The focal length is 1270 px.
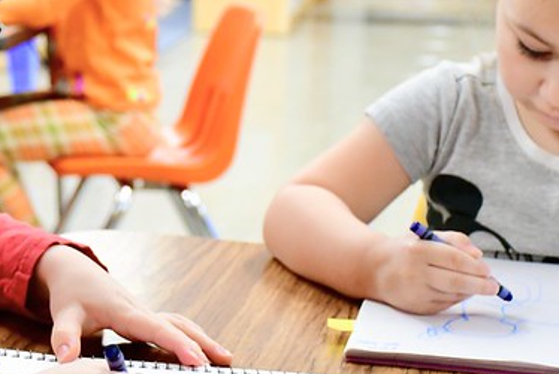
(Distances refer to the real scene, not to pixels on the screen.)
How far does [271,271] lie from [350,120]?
10.6 ft

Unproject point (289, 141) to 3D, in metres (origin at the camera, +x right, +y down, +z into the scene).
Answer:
(0.03, -0.15, 4.10)

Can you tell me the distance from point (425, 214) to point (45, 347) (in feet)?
1.97

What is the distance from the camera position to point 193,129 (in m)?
2.55

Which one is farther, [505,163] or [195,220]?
[195,220]

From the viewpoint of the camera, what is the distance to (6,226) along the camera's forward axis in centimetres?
103

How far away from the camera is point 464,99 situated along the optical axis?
4.43 feet

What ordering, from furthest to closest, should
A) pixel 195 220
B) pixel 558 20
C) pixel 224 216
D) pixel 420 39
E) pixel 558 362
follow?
pixel 420 39, pixel 224 216, pixel 195 220, pixel 558 20, pixel 558 362

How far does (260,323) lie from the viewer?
102cm

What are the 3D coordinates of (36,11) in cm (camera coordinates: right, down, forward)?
(-50, -36, 258)

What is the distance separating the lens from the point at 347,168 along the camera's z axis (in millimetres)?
1291

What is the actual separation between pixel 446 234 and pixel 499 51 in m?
0.26

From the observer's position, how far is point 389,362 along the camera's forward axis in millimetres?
944

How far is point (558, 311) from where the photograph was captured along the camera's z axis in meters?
1.06

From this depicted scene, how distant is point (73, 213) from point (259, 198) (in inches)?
20.4

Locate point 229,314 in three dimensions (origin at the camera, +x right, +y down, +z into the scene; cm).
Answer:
(-4, 10, 103)

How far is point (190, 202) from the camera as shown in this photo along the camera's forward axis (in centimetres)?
240

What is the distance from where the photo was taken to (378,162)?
1.31m

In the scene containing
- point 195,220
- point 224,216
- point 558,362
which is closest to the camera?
point 558,362

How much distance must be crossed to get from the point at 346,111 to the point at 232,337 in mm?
3537

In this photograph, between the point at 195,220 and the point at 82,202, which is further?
the point at 82,202

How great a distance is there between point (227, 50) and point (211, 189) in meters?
1.26

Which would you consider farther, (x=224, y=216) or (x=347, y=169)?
(x=224, y=216)
